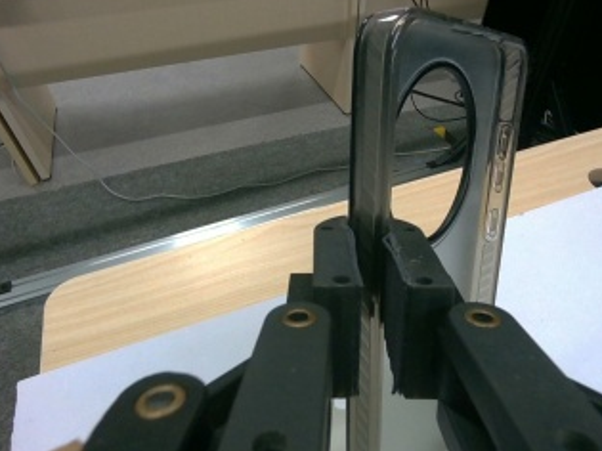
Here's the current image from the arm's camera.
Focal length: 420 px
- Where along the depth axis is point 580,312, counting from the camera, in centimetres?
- The camera sees point 580,312 at a depth of 28.9 cm.
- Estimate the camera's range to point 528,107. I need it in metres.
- The z-distance from the camera to point 528,107 is 1.344 m.
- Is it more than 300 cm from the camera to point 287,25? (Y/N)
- N
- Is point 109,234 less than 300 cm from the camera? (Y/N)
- Y
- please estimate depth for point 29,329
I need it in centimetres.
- Point 29,329 sits 112.8 cm from the camera.
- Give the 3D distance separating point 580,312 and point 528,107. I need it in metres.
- As the crow flies, point 580,312 to point 528,107 is 1.283 m.
